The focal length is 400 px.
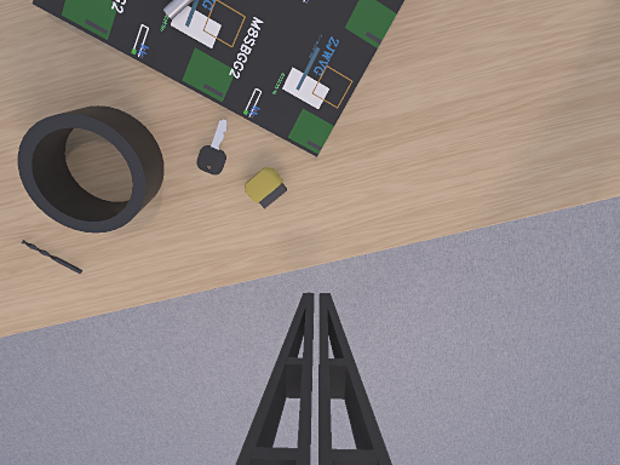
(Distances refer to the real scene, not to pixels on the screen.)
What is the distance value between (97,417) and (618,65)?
1908 millimetres

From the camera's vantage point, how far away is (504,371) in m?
1.558

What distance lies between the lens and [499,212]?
38.5 cm

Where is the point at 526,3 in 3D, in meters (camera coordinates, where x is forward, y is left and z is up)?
(0.312, -0.170, 0.181)

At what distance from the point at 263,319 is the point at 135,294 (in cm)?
104.1

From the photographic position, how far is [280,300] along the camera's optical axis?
1393 mm

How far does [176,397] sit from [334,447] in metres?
0.709

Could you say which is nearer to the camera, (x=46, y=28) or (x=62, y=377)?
(x=46, y=28)

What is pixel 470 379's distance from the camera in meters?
1.571

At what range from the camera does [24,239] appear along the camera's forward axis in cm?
38.3

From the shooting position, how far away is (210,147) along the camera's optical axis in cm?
34.8

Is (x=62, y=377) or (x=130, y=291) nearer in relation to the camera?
(x=130, y=291)

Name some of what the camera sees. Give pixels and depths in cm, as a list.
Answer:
- plug (265, 187): 35.6 cm
- key (213, 153): 35.0 cm

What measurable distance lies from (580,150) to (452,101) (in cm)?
13.3

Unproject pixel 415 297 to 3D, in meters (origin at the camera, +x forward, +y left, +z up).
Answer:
(1.403, -0.376, -0.230)

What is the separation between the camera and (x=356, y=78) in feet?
1.024

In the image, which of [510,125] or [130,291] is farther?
[130,291]

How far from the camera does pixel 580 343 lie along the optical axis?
1510mm
